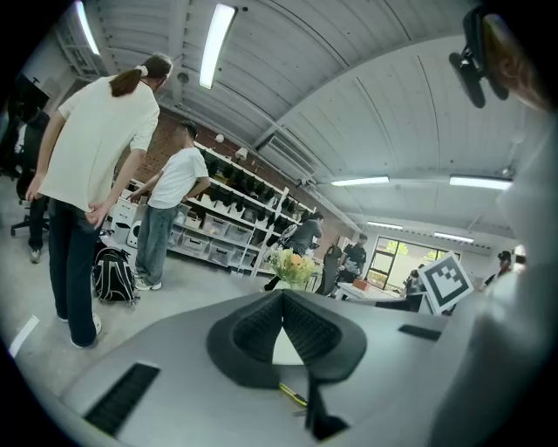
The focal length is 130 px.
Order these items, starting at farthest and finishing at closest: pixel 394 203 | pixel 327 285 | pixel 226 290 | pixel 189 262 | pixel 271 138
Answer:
pixel 394 203
pixel 271 138
pixel 189 262
pixel 226 290
pixel 327 285

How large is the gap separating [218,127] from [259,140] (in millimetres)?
920

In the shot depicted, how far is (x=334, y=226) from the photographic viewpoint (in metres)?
4.77

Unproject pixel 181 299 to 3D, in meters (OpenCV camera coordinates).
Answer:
(-1.011, 0.774, 1.074)

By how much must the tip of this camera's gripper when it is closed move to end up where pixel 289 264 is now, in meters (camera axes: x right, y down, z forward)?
(0.023, 0.073, 0.289)

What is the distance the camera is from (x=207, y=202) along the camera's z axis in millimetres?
2010

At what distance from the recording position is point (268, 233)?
2636 millimetres

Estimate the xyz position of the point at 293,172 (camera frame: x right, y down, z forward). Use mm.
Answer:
(353, -1293, 3119)

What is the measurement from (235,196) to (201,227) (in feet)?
2.55

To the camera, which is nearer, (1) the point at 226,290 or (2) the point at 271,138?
(1) the point at 226,290

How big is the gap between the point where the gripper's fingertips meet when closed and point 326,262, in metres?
1.46

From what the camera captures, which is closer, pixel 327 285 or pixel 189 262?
pixel 327 285

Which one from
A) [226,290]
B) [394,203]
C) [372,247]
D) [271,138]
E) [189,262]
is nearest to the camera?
[226,290]

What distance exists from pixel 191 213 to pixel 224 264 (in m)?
1.00

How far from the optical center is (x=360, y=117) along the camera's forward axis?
1.33m

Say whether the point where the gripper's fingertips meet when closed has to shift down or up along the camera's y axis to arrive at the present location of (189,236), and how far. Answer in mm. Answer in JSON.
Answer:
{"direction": "down", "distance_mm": 128}

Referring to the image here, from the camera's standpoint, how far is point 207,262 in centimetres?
221.4

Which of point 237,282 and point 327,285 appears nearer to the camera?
point 327,285

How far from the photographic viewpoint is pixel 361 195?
3309 millimetres

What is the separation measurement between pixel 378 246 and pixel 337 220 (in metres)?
2.24

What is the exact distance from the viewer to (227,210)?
2.20 m

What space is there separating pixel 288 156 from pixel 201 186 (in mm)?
1986

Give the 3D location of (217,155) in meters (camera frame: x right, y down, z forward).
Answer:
(-1.006, -1.124, 1.893)

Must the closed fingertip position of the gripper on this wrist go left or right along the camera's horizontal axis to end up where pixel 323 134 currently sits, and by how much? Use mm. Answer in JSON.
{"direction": "right", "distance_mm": 748}

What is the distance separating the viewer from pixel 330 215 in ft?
15.11

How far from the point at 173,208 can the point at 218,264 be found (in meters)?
1.63

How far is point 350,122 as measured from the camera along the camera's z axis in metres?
1.49
